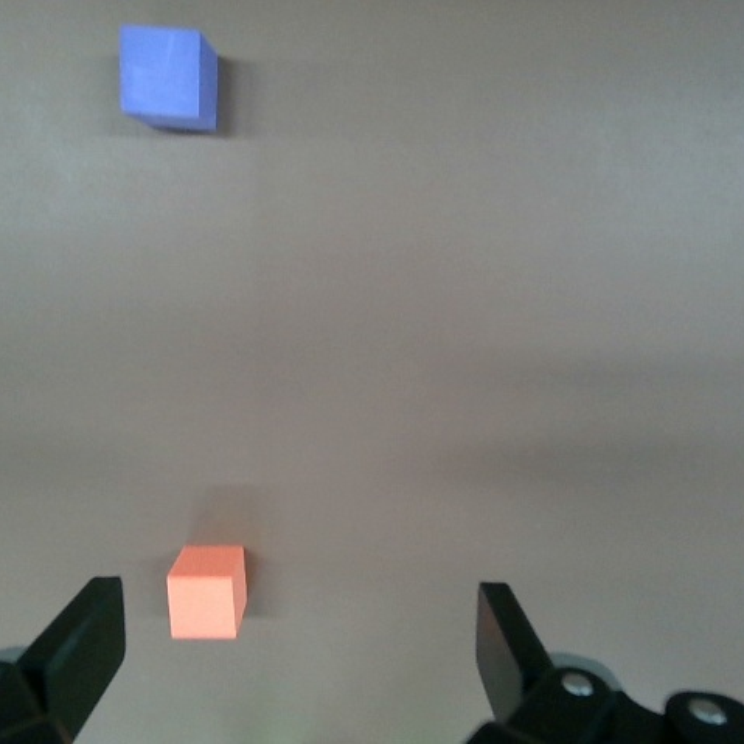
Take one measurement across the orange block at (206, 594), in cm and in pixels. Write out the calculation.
Actual size ~ 8.4 cm
Endpoints: (206, 545), (206, 637)
Size in the image = 637 - 545 = 92 px
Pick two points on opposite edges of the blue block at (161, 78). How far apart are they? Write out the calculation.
Actual size ~ 7.3 cm
Endpoints: (120, 78), (216, 78)
Size in the image = 216 - 120 = 96 px
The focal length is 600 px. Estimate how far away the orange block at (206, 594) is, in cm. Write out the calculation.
Distance from the camera = focal length * actual size / size in the image = 600 * 8.4 / 92 = 54.8 cm
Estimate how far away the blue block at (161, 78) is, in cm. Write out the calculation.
Distance from the camera = focal length * actual size / size in the image = 600 * 7.3 / 96 = 45.6 cm
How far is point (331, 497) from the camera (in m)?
0.588
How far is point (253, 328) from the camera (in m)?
0.550
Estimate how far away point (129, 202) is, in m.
0.524
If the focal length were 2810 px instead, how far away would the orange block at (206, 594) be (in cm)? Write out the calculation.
Distance from the camera = focal length * actual size / size in the image = 2810 * 8.4 / 92 = 256.6 cm
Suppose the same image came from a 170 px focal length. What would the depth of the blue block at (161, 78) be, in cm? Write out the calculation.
Distance from the camera = focal length * actual size / size in the image = 170 * 7.3 / 96 = 12.9 cm
